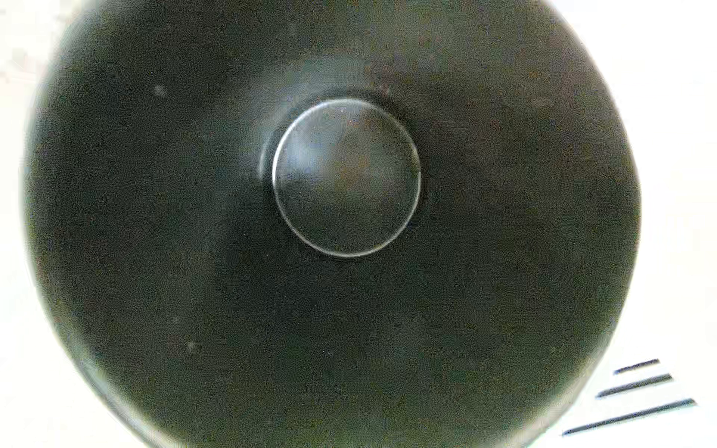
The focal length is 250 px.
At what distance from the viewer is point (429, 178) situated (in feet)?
0.386

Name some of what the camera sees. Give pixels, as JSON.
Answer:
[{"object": "black mug", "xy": [345, 178]}]

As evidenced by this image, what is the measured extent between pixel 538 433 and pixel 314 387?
0.053 meters

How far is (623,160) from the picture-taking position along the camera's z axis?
0.055m

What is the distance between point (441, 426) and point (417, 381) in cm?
1.2

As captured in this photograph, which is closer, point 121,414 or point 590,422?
point 121,414

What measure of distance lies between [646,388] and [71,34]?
32.1 centimetres

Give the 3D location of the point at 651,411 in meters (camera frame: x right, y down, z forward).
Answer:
(0.215, 0.127, 0.182)

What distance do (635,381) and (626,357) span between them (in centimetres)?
2.6

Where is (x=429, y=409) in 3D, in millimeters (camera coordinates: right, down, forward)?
(19, 45, 66)

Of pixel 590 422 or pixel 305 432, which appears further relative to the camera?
pixel 590 422

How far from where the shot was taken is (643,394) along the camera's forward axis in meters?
0.178

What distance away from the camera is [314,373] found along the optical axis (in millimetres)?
76

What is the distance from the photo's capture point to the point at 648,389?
0.580 ft

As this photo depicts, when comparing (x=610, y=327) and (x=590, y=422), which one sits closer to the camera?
(x=610, y=327)

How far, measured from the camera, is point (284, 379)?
69mm

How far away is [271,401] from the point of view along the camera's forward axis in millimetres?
63

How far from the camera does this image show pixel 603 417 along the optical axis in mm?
184
